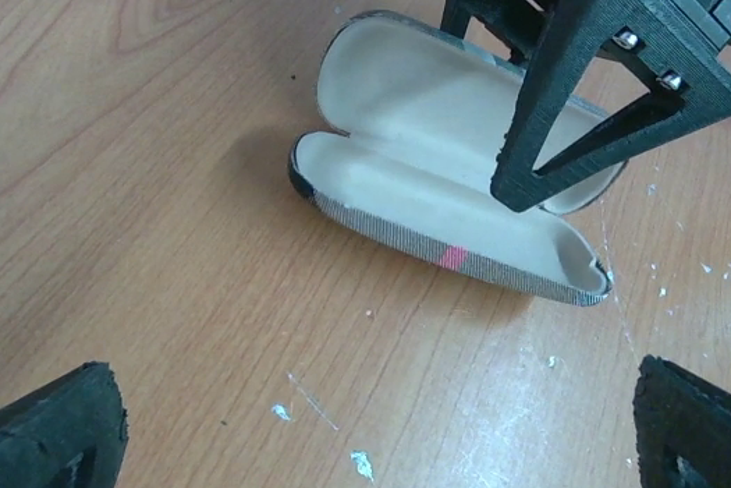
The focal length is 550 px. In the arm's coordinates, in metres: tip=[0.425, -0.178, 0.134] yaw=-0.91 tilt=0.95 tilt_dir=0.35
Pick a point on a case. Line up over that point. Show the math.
Case: at (415, 101)
Where the gripper would land: (242, 431)
Gap right in the picture ≈ 0.062 m
Gap up in the picture ≈ 0.145 m
Picture right, in the arm's axes = (cos(yaw), sin(yaw)) = (cos(-0.91), sin(-0.91)) = (0.614, -0.790)
Picture up, in the arm's axes = (-sin(yaw), cos(yaw)) = (0.790, 0.614)
Move = gap right × picture right + gap up × picture up = 0.062 × (0.614, -0.790) + 0.145 × (0.790, 0.614) = (0.153, 0.040) m
Target = tip + move = (0.425, -0.178) + (0.153, 0.040) = (0.578, -0.138) m
Length of the move = √(0.153² + 0.040²) = 0.158 m
Already lined up (within 0.02 m)? 0.158 ≥ 0.02, so no
